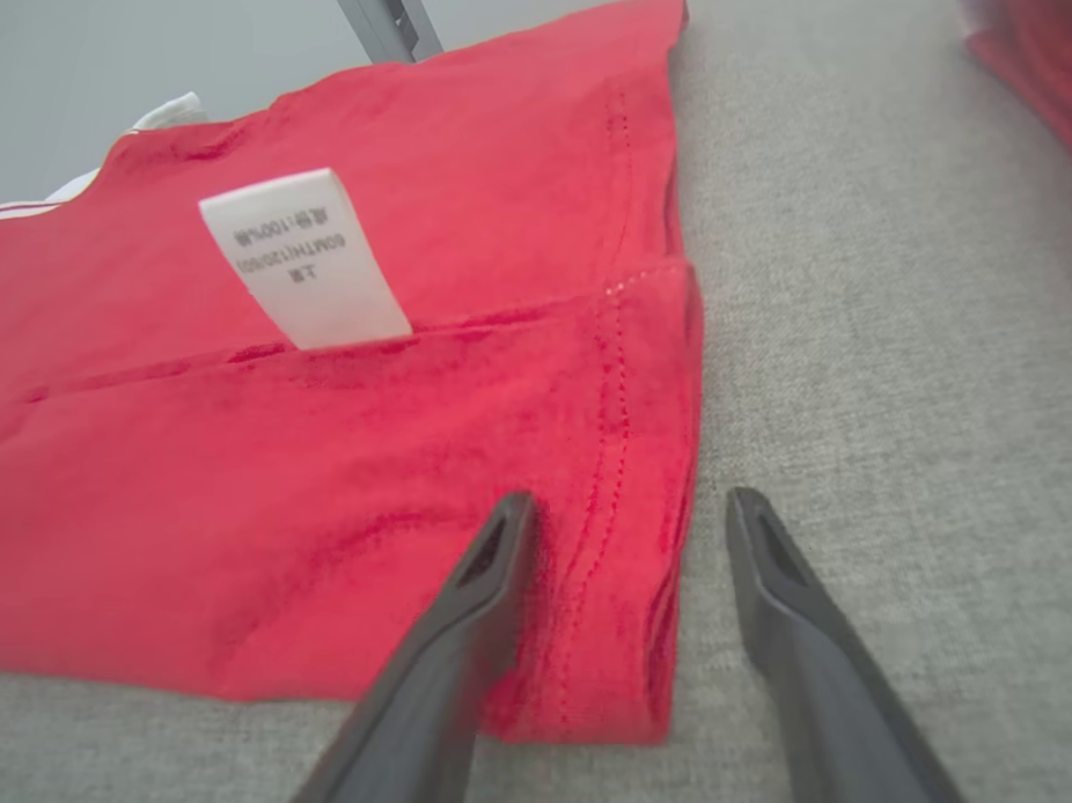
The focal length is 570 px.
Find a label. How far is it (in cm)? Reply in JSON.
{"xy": [303, 258], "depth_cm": 9.9}
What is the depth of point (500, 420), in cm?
11.1
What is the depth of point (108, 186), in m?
0.26
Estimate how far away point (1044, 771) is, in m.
0.07
